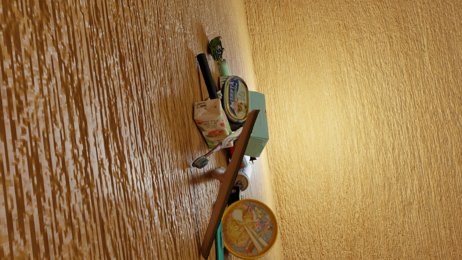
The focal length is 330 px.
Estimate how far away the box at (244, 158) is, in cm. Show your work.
Edges: (233, 142), (248, 165)
True size across the line of sight ~ 7.9 cm
Size in pixels = sqrt((248 - 233)**2 + (165 - 142)**2) = 27 px
Depth = focal length * true size / size in pixels = 330 * 7.9 / 27 = 96.6 cm
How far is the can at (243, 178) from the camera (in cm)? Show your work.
Edges: (250, 161), (241, 190)
True size across the line of sight ~ 8.5 cm
Size in pixels = sqrt((250 - 241)**2 + (190 - 161)**2) = 30 px
Depth = focal length * true size / size in pixels = 330 * 8.5 / 30 = 93.5 cm
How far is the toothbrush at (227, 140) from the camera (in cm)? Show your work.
Edges: (192, 166), (242, 128)
True size across the line of sight ~ 11.7 cm
Size in pixels = sqrt((242 - 192)**2 + (166 - 128)**2) = 63 px
Depth = focal length * true size / size in pixels = 330 * 11.7 / 63 = 61.3 cm
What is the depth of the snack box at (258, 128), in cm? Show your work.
Edges: (259, 92), (255, 157)
True size across the line of sight ~ 17.0 cm
Size in pixels = sqrt((259 - 255)**2 + (157 - 92)**2) = 65 px
Depth = focal length * true size / size in pixels = 330 * 17.0 / 65 = 86.3 cm
